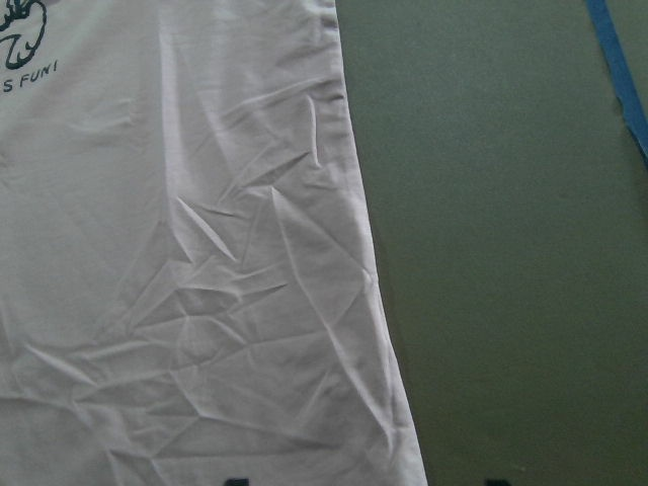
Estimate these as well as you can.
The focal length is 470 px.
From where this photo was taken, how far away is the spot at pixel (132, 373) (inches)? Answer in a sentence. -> It's about 9.8 inches away.
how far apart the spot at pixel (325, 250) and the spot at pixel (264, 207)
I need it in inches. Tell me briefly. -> 1.7 inches or so.
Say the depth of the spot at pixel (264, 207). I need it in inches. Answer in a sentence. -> It's roughly 10.2 inches from the lens.
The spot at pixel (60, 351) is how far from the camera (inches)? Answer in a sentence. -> The spot at pixel (60, 351) sits about 10.2 inches away.
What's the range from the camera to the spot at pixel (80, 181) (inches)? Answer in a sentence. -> It's about 11.3 inches away.
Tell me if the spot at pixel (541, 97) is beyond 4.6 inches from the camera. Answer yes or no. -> yes
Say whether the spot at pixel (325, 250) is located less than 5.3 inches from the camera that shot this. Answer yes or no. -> no
